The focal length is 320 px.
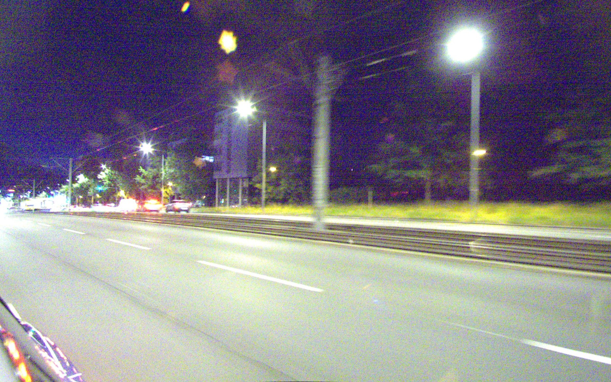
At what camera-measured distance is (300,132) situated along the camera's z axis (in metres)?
68.7

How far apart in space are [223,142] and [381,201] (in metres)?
37.4

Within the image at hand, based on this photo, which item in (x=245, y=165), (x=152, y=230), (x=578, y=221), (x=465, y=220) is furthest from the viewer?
(x=245, y=165)

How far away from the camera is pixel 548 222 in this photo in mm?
19318

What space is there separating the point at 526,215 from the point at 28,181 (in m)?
93.9

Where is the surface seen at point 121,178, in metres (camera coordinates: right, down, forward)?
(-40.97, -2.62, 72.45)

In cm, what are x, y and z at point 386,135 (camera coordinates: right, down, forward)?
(922, -573, 3411)

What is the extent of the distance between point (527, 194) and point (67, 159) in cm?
6011

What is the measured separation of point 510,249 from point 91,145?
32.5m

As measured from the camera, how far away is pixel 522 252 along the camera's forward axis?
784cm

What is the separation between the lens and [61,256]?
26.4 feet

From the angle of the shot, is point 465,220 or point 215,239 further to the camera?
point 465,220

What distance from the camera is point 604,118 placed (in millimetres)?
22688

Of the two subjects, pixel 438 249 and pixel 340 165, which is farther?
pixel 340 165

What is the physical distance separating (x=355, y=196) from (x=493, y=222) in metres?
24.1

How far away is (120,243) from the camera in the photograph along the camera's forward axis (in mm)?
9903

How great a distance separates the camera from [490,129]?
69657 mm

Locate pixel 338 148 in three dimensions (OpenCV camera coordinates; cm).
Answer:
(902, -970, 7677)

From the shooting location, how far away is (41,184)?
246 feet

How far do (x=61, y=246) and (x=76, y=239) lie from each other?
67.3 inches

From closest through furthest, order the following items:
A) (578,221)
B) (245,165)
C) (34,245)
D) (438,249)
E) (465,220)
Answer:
(438,249), (34,245), (578,221), (465,220), (245,165)

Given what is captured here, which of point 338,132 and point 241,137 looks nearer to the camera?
point 241,137

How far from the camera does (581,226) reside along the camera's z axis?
17862mm
